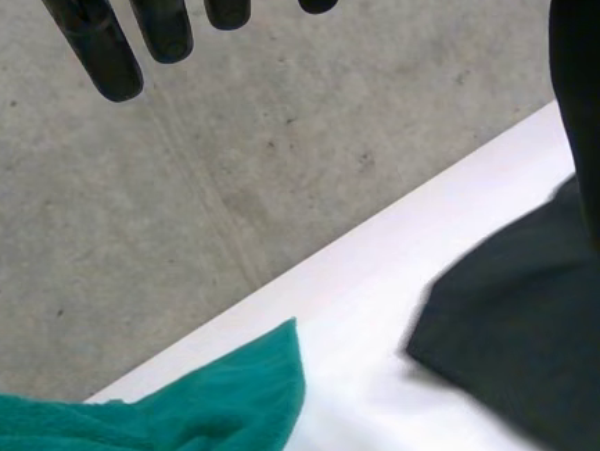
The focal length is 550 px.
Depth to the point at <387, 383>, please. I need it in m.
0.363 m.

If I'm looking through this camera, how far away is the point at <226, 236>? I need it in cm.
68.0 cm.

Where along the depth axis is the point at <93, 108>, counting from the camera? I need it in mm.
614 mm.

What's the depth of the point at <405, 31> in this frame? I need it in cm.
75.8 cm.

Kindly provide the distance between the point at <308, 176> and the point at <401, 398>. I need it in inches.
16.4 in.

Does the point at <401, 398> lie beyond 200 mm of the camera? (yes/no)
Yes.

